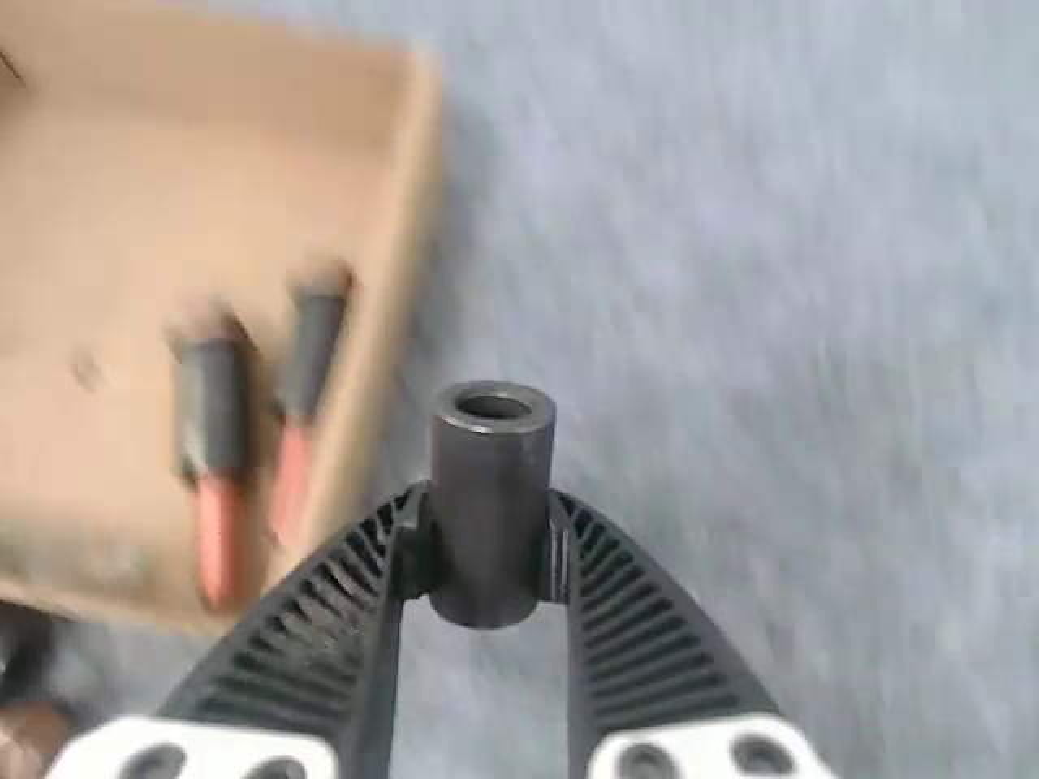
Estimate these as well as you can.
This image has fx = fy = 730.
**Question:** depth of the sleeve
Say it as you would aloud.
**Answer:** Eleven centimetres.

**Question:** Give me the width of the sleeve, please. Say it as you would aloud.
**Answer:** Two centimetres.

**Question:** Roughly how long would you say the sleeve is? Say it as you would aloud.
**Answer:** Four centimetres.

